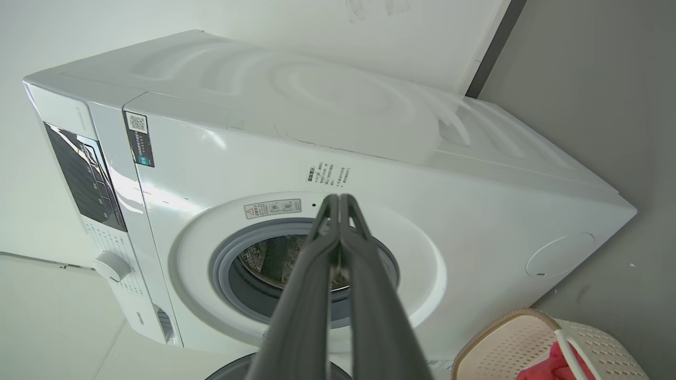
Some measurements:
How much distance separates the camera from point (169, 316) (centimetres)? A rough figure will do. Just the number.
53

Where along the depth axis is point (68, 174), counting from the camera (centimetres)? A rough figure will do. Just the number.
34

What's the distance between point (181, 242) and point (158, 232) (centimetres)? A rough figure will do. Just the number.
4

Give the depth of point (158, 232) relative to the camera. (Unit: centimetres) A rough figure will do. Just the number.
38

